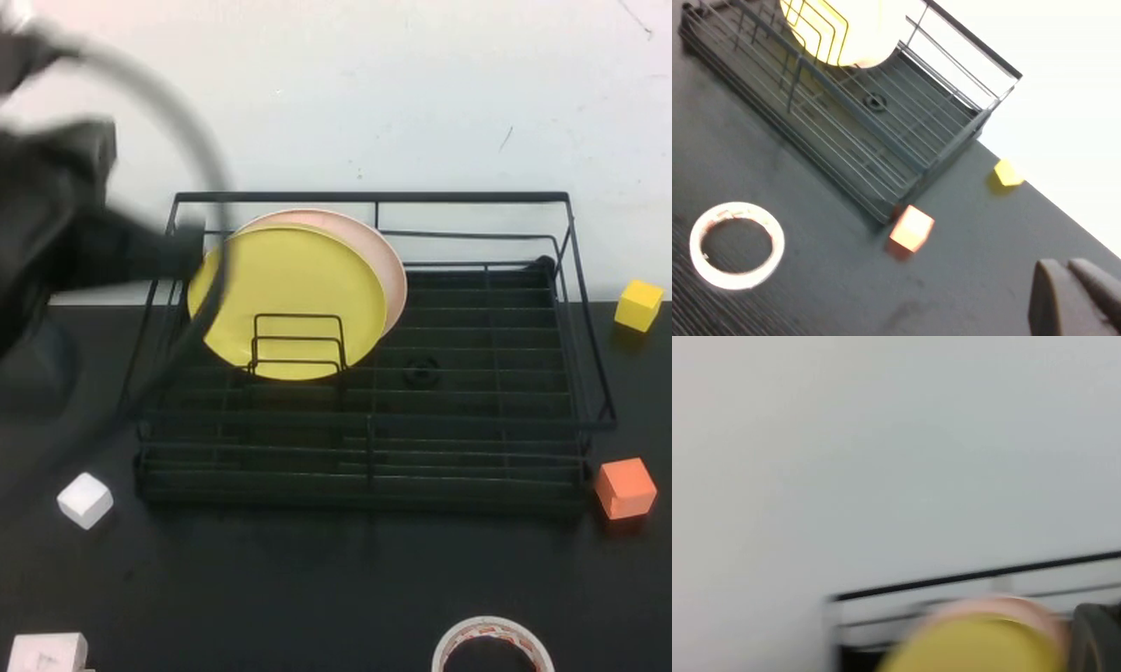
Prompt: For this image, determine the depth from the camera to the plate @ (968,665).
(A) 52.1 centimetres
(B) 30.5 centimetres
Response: A

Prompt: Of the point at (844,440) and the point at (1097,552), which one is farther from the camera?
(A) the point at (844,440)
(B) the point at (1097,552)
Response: B

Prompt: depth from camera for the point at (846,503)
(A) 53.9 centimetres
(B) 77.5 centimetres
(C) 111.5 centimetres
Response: A

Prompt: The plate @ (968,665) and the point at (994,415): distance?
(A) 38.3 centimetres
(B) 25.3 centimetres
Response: B

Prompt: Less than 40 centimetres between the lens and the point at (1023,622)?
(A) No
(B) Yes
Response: A

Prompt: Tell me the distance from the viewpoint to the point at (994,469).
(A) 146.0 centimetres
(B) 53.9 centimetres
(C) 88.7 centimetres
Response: B

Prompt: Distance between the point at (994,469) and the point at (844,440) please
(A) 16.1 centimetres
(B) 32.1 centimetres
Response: A

